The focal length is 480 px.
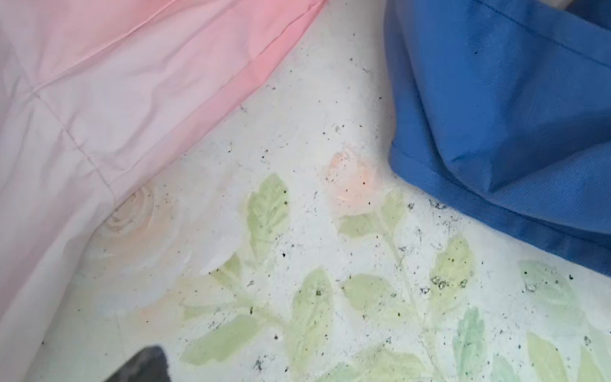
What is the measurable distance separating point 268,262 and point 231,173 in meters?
0.065

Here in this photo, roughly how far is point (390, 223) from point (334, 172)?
5.4 cm

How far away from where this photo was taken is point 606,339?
327mm

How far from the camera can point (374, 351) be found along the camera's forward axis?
0.332 meters

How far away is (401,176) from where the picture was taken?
348 millimetres

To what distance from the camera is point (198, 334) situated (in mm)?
339

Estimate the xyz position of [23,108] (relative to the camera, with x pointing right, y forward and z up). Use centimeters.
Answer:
(-16.5, 33.0, 5.0)

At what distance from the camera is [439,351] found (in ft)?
1.083

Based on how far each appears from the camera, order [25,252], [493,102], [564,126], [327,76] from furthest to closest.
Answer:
[327,76], [25,252], [493,102], [564,126]

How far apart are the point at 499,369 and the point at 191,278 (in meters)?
0.212

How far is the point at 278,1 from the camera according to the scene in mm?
363

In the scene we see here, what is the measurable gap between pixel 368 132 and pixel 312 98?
50 mm

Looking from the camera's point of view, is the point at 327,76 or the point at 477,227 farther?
the point at 327,76

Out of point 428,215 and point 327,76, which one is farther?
point 327,76

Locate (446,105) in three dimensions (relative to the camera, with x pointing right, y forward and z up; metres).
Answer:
(0.091, 0.297, 0.051)

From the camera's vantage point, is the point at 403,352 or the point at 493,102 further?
the point at 403,352

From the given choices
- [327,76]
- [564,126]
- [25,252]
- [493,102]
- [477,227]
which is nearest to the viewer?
[564,126]

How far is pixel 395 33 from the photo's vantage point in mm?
367

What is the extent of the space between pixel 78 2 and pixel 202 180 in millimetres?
140

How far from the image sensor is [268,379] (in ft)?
1.085

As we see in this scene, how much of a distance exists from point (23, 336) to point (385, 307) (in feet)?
0.657

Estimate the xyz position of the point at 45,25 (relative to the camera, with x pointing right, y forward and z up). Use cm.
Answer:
(-16.3, 34.0, 10.2)

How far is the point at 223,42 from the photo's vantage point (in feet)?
1.166
